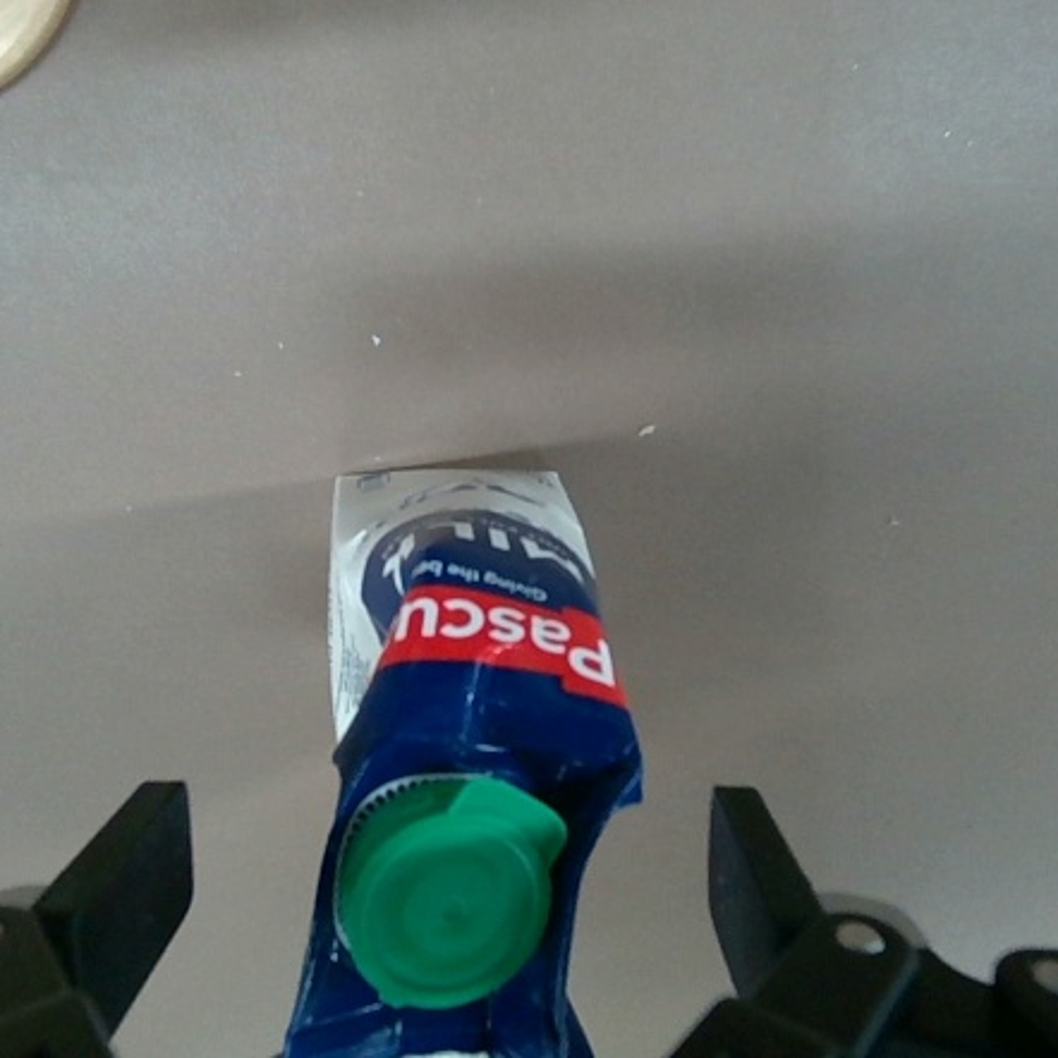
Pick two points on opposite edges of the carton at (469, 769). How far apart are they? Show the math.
Physical span ≈ 4.9 cm
Opposite edges: (336, 757), (643, 785)
Span in pixels = √((643 - 336)² + (785 - 757)²) = 308 px
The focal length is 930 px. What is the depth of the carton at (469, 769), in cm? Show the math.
Distance from the camera = focal length · physical span / span in pixels = 930 · 4.9 / 308 = 14.8 cm
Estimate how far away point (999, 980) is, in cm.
9.8
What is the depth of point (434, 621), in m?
0.160
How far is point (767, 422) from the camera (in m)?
0.323
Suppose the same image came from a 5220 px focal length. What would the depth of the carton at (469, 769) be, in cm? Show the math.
Distance from the camera = focal length · physical span / span in pixels = 5220 · 4.9 / 308 = 83.0 cm
